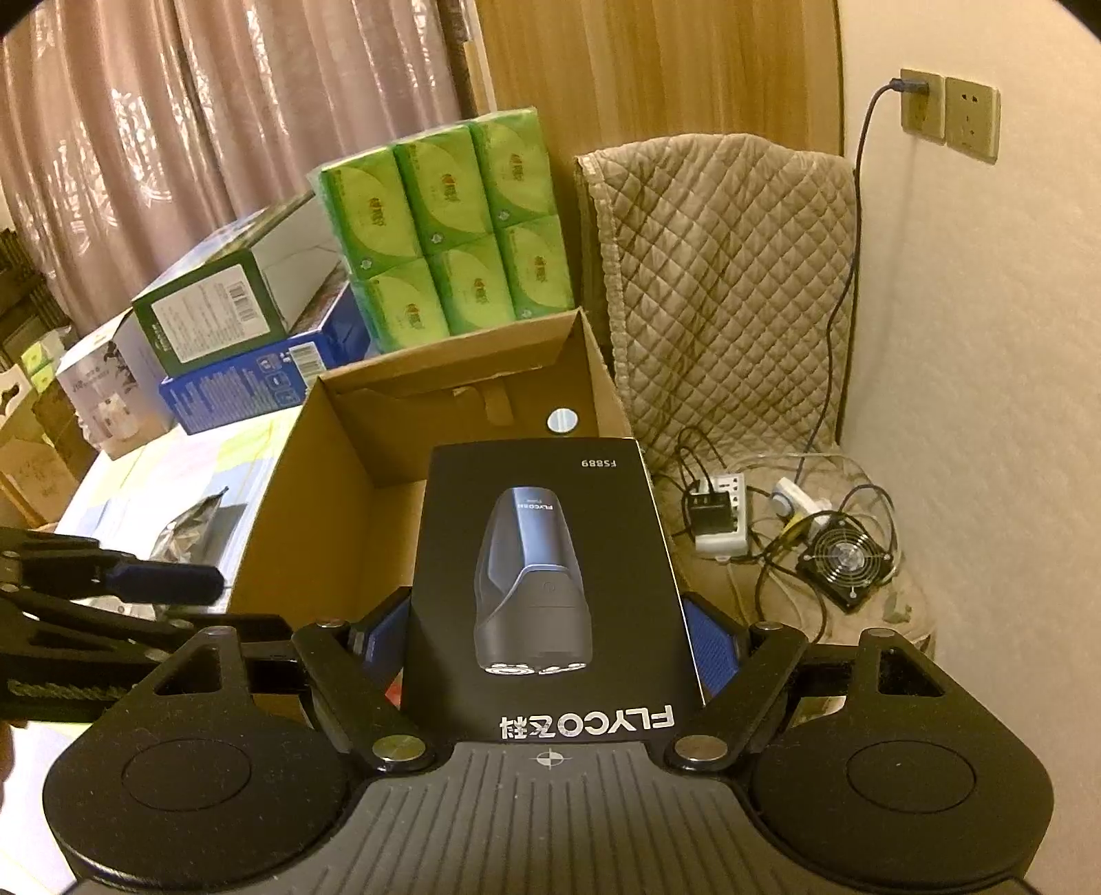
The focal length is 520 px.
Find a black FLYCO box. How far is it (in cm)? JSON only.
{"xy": [548, 619], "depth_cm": 12.5}
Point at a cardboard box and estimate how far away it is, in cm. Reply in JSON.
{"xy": [234, 297], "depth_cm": 48.0}
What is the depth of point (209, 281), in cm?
46.0
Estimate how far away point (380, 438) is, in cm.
41.3
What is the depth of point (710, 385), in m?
0.756
